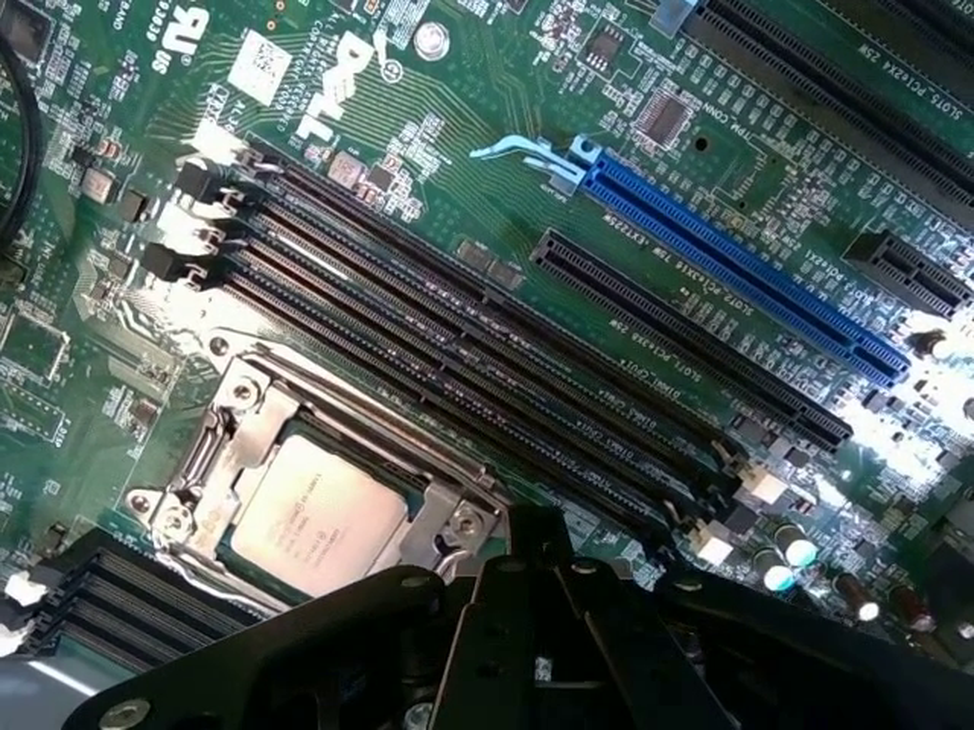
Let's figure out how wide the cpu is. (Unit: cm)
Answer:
3.7 cm.
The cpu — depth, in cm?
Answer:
16.3 cm.
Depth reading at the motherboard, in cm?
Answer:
14.4 cm.
